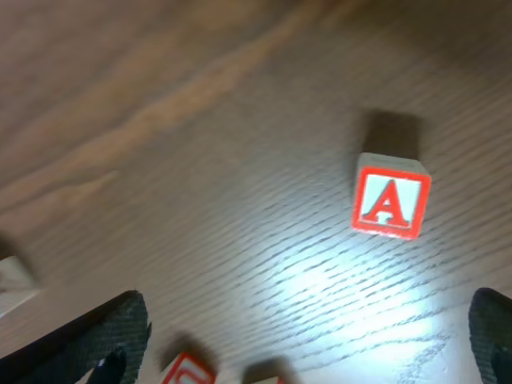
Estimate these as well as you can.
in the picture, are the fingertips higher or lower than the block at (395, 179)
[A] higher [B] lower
B

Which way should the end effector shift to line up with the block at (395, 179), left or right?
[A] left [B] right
B

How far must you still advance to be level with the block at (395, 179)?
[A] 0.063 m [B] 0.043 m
A

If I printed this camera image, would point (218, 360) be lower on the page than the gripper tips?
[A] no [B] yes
B

